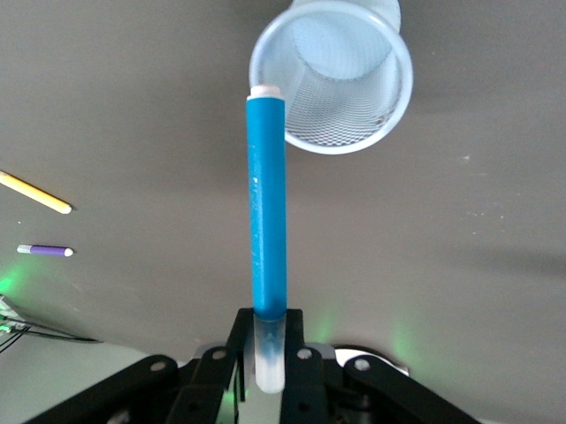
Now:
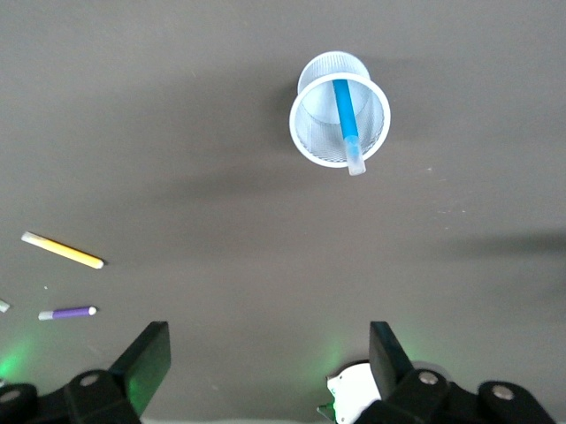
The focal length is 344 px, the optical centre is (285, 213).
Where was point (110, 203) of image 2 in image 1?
[68, 145]
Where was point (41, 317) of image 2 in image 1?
[19, 250]
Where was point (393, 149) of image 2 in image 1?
[419, 124]
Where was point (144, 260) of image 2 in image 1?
[114, 211]
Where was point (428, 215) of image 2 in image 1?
[452, 215]
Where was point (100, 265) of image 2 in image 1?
[68, 210]
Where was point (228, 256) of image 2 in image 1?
[205, 222]
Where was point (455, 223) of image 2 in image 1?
[487, 229]
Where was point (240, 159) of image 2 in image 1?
[214, 111]
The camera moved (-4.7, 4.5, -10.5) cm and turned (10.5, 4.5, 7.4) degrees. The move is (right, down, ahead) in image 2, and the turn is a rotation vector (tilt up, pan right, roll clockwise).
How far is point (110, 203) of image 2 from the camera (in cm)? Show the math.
In image 1: (68, 145)
Lens distortion: small
Corrected for the turn = (68, 145) rotated by (-10.5, -4.5, -7.4) degrees = (28, 238)
Shift in x = 28 − 110 = -82 px
Pixels from centre = 28 − 285 = -257 px
Depth = (focal length × move right − pixels from centre × move ahead) / shift = (344 × (-4.7) − (-257) × (-10.5)) / (-82) = (-1616.8 − 2698.5) / (-82) = -4315.3 / (-82) = 52.6 cm
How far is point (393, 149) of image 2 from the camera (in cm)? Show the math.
In image 1: (419, 124)
Lens distortion: small
Corrected for the turn = (419, 124) rotated by (-10.5, -4.5, -7.4) degrees = (377, 176)
Shift in y = 176 − 149 = 27 px
Pixels from centre = 176 − 213 = -37 px
Depth = (focal length × move down − pixels from centre × move ahead) / shift = (344 × 4.5 − (-37) × (-10.5)) / 27 = (1548 − 388.5) / 27 = 1159.5 / 27 = 42.9 cm
